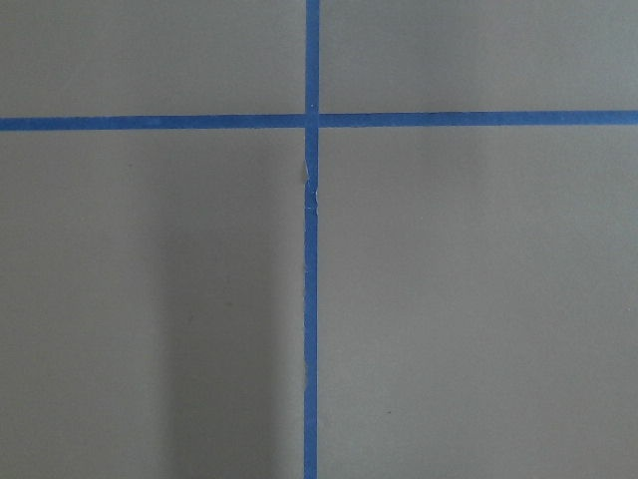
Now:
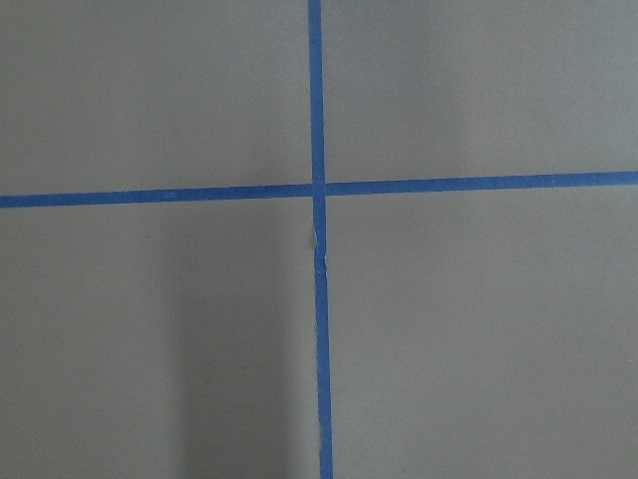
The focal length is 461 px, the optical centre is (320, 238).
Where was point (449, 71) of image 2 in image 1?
out of view
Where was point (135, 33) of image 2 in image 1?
out of view
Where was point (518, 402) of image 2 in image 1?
[510, 348]
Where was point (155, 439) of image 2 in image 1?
[137, 373]
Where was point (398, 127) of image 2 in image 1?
[399, 54]
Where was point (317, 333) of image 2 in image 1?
[305, 272]
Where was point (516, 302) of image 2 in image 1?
[515, 246]
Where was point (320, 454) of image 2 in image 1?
[305, 393]
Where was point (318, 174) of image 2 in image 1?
[312, 103]
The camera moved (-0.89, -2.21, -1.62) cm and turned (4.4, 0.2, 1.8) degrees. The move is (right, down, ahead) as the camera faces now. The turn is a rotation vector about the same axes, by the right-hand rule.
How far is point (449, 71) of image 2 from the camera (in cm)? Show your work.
In image 1: out of view, so can't triangulate
Depth: about 36.4 cm
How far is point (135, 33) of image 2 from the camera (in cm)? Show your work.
In image 1: out of view, so can't triangulate
Depth: about 37.4 cm
